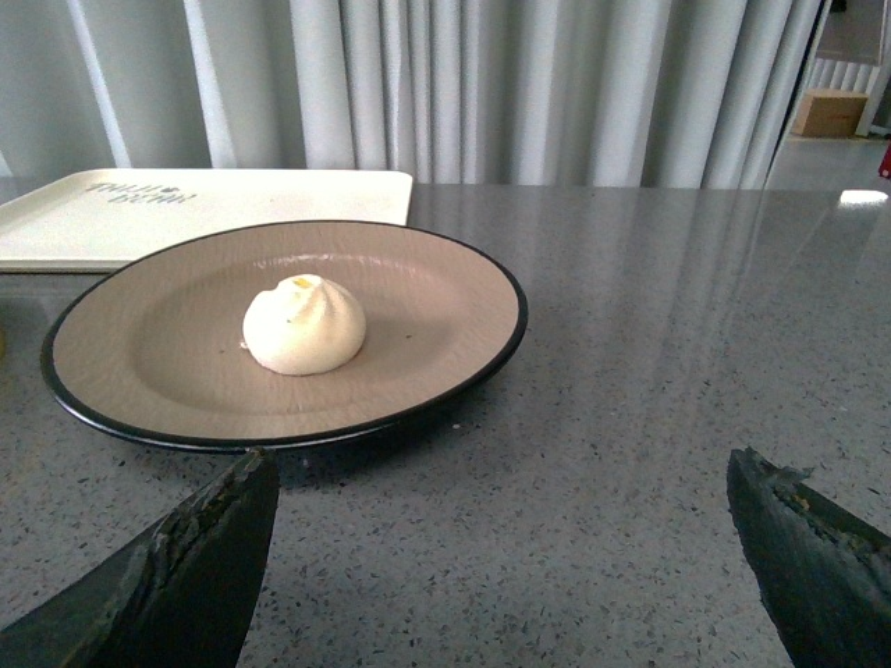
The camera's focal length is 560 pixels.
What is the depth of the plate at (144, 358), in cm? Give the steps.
True size ≈ 21.0 cm
Opposite edges: (42, 351), (527, 319)
Size in the image = √((527 − 42)² + (351 − 319)²) = 486 px
Distance from the camera = focal length × true size ÷ size in the image = 560 × 21.0 ÷ 486 = 24.2 cm
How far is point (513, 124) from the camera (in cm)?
65.1
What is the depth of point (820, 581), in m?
0.08
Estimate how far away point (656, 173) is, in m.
0.69
